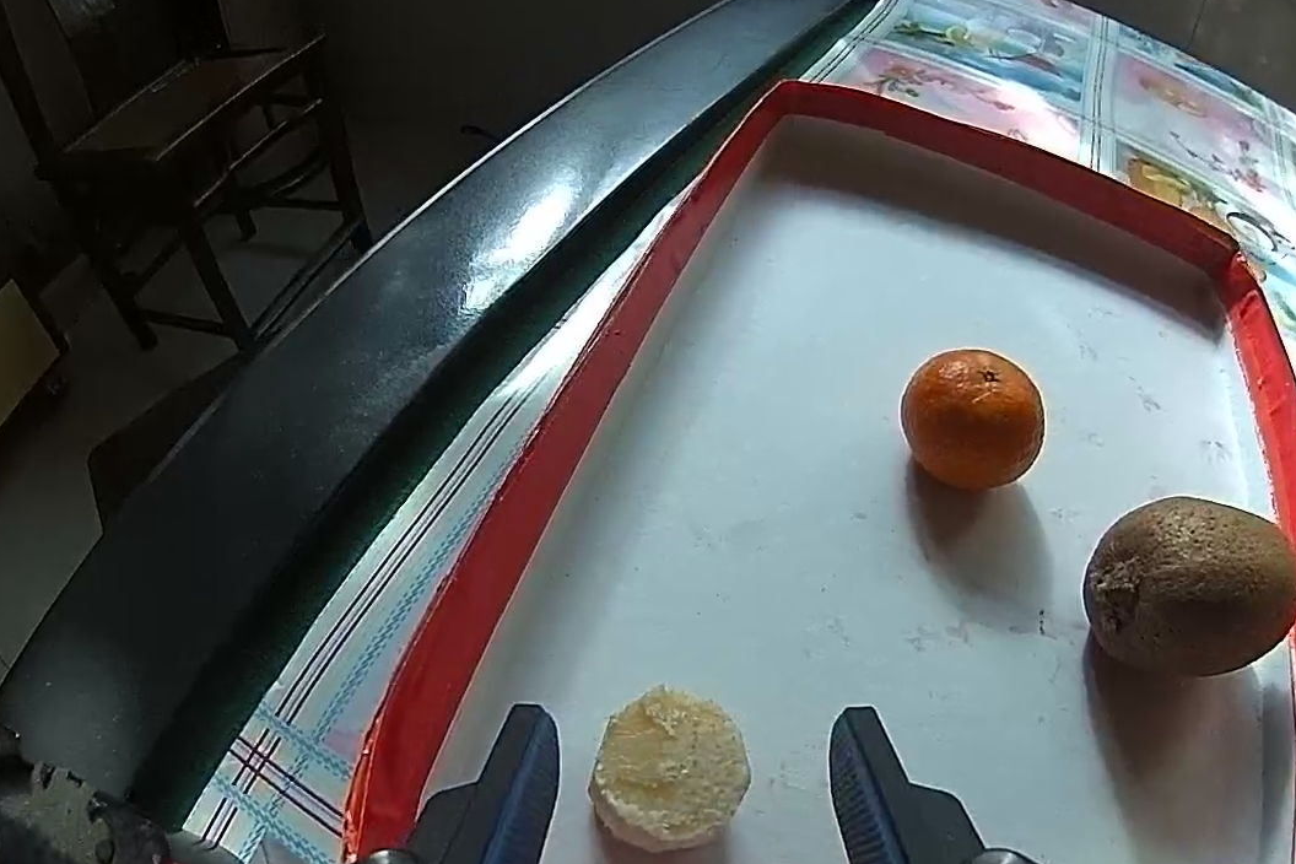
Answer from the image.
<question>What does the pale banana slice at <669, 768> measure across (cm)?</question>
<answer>2.6 centimetres.</answer>
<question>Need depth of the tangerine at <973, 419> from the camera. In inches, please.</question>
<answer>6.5 inches.</answer>
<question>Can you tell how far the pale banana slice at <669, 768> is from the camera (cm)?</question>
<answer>12.2 centimetres.</answer>
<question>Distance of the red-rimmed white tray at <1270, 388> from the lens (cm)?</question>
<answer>19.6 centimetres.</answer>
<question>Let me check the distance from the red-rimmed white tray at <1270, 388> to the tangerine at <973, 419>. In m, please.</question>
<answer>0.135 metres.</answer>
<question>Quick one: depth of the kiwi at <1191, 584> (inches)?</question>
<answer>5.1 inches.</answer>
